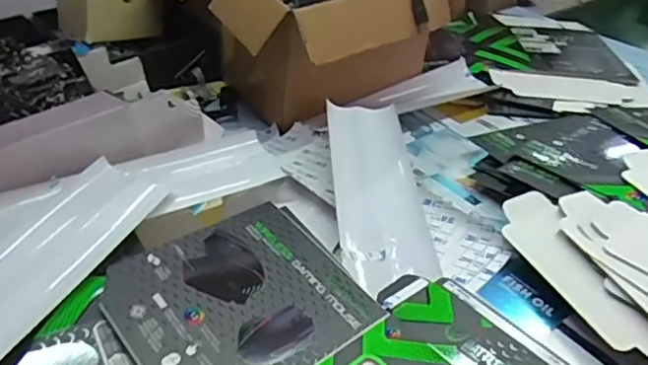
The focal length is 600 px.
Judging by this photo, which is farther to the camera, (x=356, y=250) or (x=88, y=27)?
(x=88, y=27)

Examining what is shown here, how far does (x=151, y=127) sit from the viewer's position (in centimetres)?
62.0

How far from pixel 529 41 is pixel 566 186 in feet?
1.43

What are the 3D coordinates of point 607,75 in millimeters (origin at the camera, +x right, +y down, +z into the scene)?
(422, -159, 893)

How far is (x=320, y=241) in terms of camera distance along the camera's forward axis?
1.775 ft

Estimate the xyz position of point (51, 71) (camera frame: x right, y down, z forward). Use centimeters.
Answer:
(-29.1, -11.8, 64.1)

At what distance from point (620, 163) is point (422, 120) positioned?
0.824ft

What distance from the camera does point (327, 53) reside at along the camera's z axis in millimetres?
622

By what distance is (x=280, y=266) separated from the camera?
50.0 centimetres

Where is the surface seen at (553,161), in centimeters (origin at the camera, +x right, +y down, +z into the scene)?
(24.3, -2.2, 63.3)

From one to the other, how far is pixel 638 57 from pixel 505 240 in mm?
603

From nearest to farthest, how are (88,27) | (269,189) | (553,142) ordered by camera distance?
(269,189), (553,142), (88,27)

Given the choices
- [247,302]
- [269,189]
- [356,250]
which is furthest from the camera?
[269,189]

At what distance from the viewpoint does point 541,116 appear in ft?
2.61

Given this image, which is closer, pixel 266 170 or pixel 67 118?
pixel 67 118

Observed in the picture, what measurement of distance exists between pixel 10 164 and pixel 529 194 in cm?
48.6

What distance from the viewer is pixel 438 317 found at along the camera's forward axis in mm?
484

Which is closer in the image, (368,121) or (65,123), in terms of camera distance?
(65,123)

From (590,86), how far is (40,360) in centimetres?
76.9

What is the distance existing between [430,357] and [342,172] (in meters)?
0.23

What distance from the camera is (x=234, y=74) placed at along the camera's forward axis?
0.84m

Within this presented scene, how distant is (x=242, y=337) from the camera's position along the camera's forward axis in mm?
444

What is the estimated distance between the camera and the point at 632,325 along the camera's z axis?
0.46 meters
